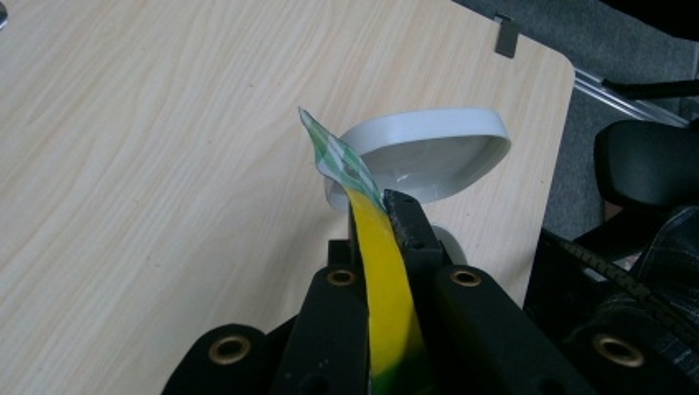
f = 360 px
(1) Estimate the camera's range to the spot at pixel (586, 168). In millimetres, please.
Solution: approximately 1162 mm
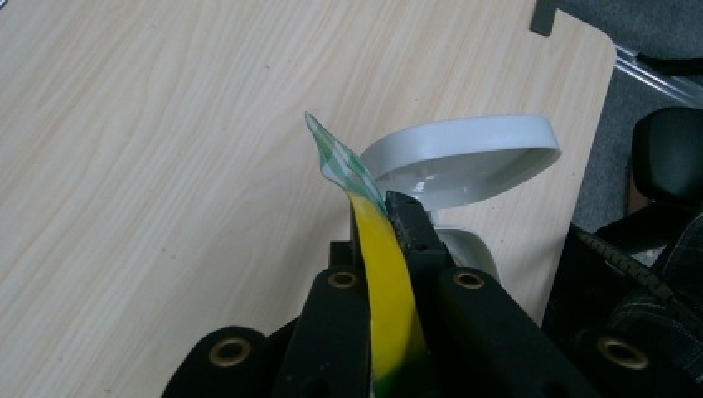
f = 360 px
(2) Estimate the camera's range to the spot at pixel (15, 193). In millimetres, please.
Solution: approximately 254 mm
